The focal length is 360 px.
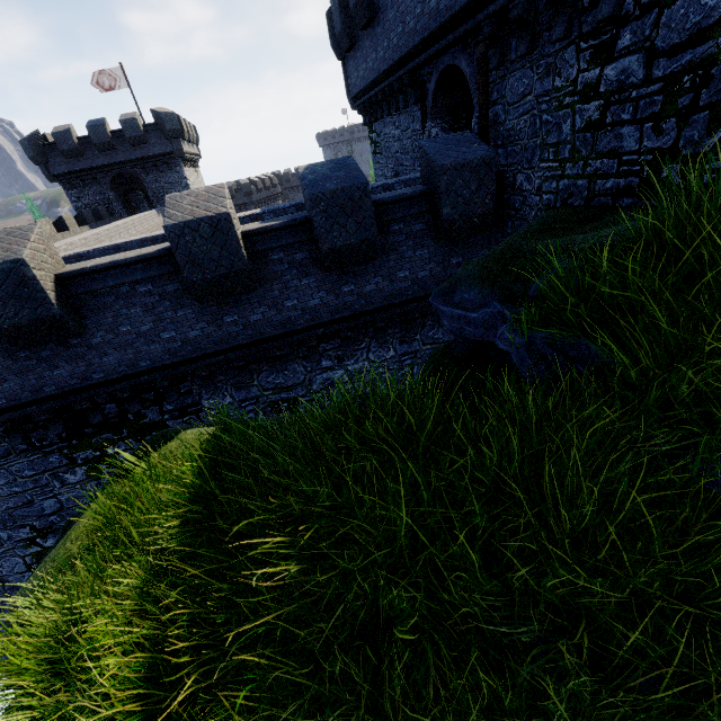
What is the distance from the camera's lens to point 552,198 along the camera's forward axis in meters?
7.63

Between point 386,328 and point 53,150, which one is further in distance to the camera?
point 53,150

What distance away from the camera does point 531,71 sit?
23.8 ft

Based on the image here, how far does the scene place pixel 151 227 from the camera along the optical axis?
26.9m

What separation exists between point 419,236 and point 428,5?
5.97 m

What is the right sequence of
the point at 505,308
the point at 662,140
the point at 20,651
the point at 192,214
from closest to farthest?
the point at 20,651 < the point at 505,308 < the point at 662,140 < the point at 192,214

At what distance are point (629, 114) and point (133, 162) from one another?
36221 millimetres

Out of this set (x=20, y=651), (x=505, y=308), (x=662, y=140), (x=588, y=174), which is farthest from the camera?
(x=588, y=174)

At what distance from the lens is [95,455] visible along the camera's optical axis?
33.7 feet

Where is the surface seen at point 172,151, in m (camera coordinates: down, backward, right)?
(-17.64, -30.44, -15.84)

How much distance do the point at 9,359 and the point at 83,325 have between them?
1.84m

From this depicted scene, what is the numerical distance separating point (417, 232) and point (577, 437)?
7.42 metres

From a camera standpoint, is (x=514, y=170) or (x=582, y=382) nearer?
(x=582, y=382)

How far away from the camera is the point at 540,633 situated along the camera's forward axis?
220 centimetres

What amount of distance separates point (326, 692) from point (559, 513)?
1.88m

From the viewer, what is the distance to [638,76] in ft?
17.5

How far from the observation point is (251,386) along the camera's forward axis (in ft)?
34.3

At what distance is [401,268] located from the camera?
9.37m

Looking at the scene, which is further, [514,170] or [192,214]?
[514,170]

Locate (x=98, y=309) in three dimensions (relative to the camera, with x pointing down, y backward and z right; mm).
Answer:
(-1154, -8117, -5898)

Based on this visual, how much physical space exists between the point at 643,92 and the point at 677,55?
539 millimetres

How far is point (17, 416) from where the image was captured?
29.0 feet

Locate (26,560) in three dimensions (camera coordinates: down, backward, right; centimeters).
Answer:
(629, -1134, -1051)
